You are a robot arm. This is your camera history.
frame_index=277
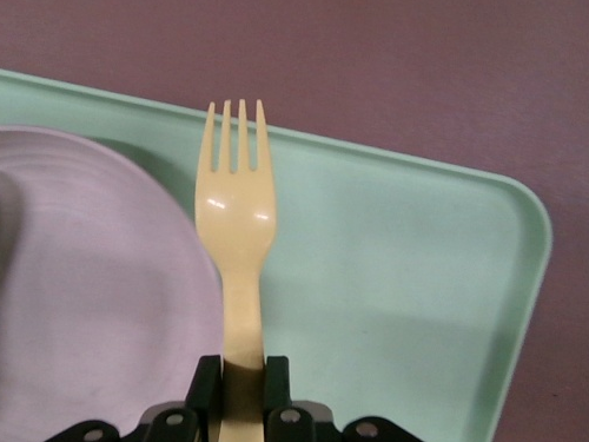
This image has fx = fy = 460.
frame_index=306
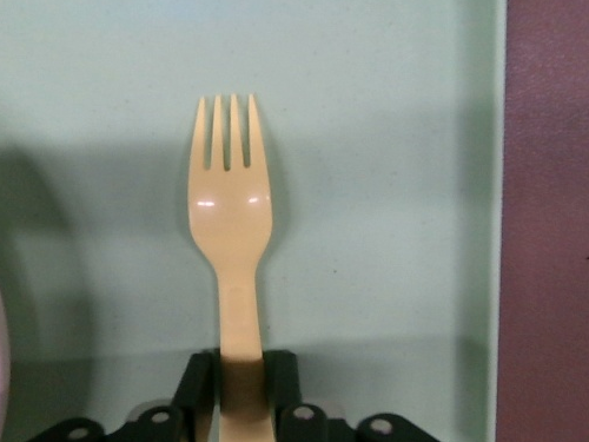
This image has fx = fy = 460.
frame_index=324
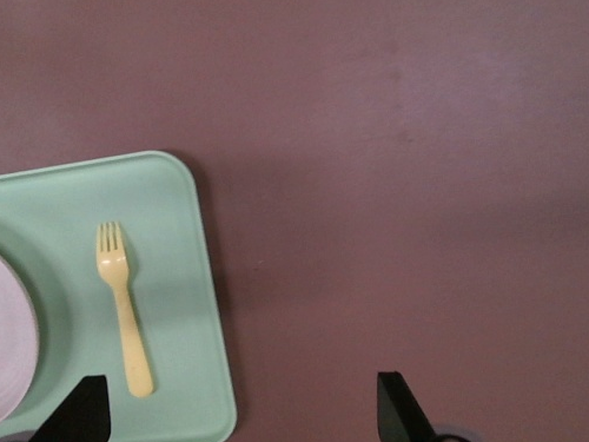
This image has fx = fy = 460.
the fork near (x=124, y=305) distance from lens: 15.2 inches
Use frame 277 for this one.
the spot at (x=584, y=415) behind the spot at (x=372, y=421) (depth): 6.1 inches
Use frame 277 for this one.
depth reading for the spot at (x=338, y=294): 9.8 inches
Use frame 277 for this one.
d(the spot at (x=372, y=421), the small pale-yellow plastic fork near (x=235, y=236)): 2.7 inches
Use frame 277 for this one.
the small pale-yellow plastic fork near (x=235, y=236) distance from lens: 5.7 inches
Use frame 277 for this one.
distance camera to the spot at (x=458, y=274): 9.7 inches
